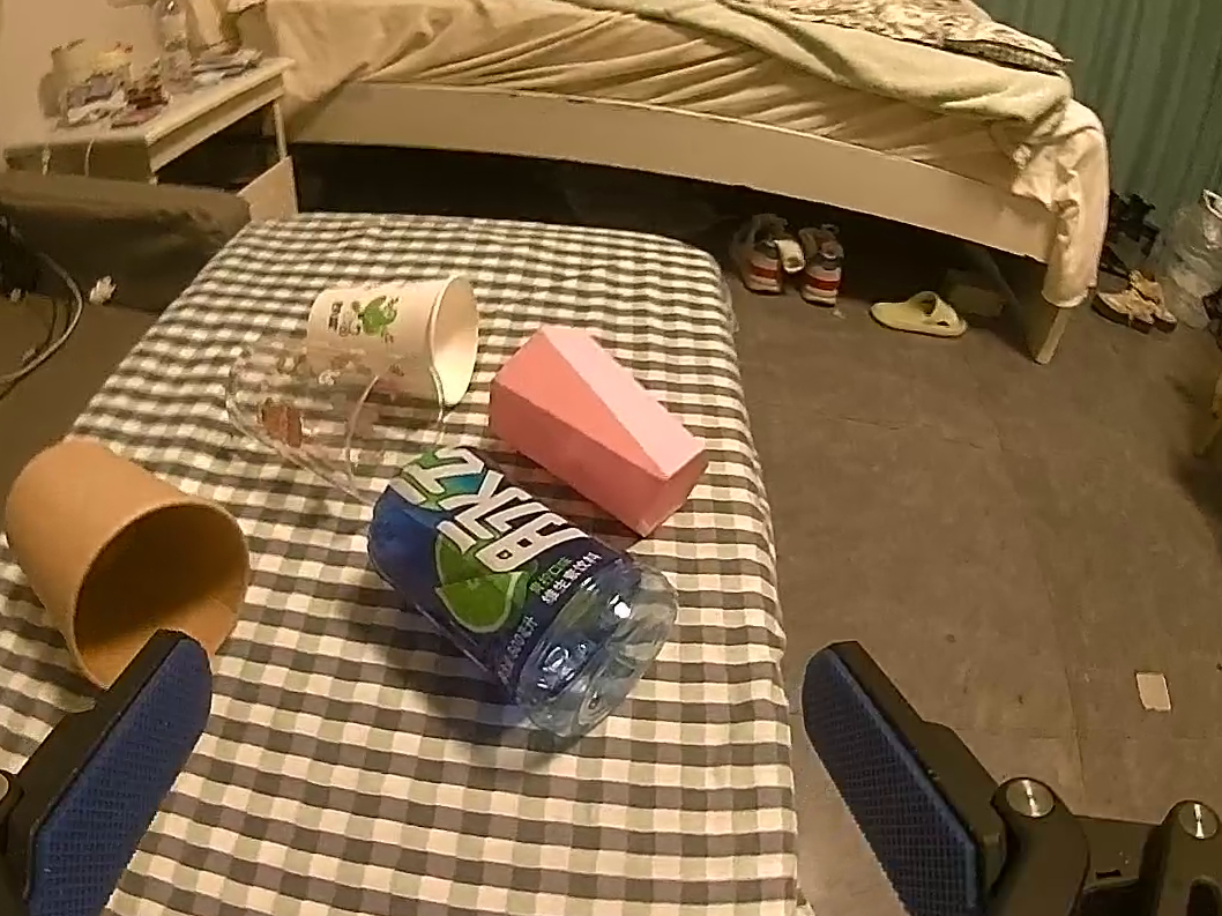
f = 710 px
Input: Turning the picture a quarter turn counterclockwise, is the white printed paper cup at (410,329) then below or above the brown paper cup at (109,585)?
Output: Above
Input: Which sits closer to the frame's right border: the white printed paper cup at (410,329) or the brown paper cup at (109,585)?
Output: The white printed paper cup
